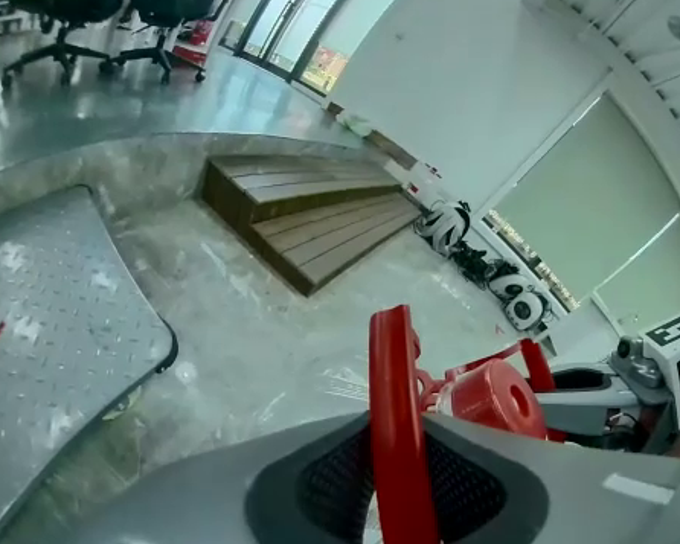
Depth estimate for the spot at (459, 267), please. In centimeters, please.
About 201.2 centimeters.
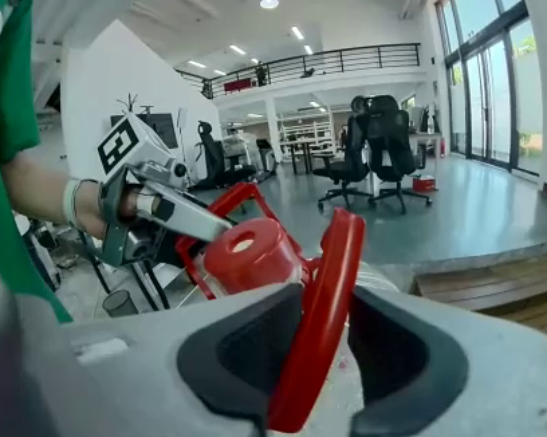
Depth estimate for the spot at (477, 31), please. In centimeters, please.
About 155.1 centimeters.
